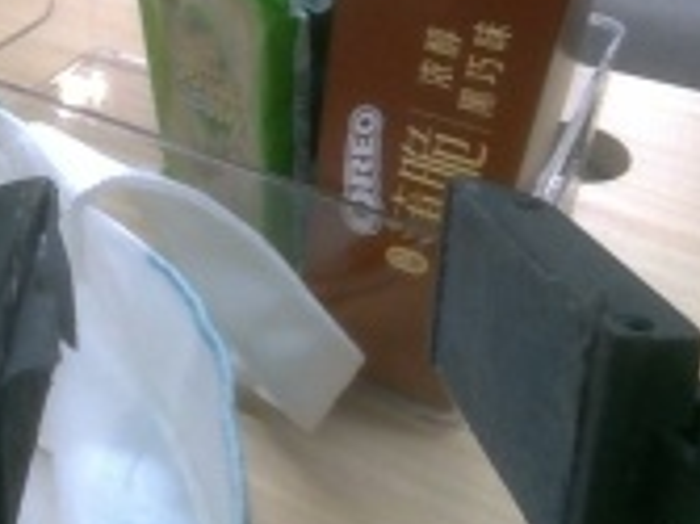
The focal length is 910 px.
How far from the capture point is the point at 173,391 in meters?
0.163

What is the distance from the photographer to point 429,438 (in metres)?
0.304

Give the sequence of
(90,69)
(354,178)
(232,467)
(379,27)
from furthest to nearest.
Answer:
(90,69)
(354,178)
(379,27)
(232,467)

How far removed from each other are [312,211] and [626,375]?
196 mm

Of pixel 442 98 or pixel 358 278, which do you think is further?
pixel 358 278

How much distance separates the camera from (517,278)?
3.47 inches

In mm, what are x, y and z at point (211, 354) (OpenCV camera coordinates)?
(-23, 15, 149)

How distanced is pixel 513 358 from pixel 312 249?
192mm

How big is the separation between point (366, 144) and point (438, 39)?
0.123 ft

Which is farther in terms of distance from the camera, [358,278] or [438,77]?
[358,278]

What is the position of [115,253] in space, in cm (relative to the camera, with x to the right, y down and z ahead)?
(-4.2, -0.1, 16.0)

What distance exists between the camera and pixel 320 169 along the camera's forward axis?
259 mm

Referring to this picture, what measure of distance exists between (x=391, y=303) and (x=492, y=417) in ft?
0.607

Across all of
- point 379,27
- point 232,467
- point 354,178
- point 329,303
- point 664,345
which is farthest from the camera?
point 329,303

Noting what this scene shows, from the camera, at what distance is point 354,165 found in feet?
0.836

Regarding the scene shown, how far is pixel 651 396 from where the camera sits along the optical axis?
0.077m

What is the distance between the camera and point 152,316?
0.162 meters

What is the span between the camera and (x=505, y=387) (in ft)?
0.301

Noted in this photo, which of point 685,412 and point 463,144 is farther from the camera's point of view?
point 463,144

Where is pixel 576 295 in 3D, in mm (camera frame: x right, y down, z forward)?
(18, 3, 80)

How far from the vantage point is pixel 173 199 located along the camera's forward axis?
173 millimetres

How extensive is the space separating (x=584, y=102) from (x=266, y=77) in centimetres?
12.2

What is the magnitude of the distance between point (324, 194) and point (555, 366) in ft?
0.603
